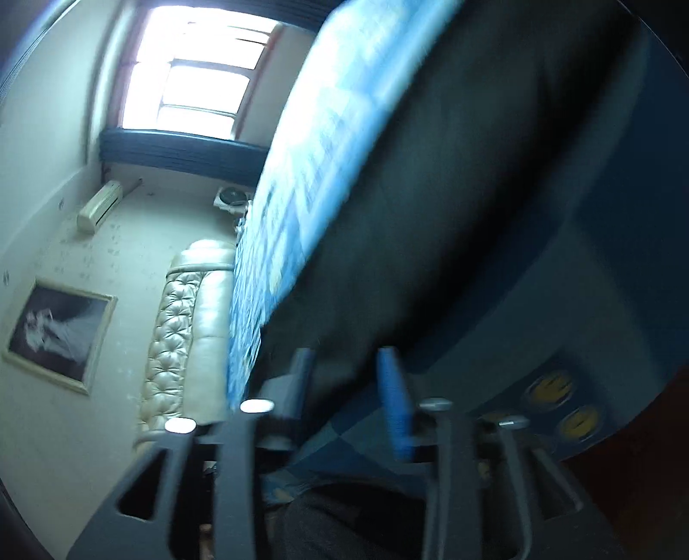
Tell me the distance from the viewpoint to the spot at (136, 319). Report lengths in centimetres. about 150.7 centimetres
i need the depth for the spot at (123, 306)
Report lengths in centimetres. about 151.5 centimetres
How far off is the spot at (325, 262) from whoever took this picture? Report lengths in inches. about 9.9 inches
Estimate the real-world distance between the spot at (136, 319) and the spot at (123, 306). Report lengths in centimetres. about 19.9 centimetres
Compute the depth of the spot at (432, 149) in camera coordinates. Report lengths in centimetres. about 14.1 centimetres
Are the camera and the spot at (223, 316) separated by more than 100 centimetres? yes
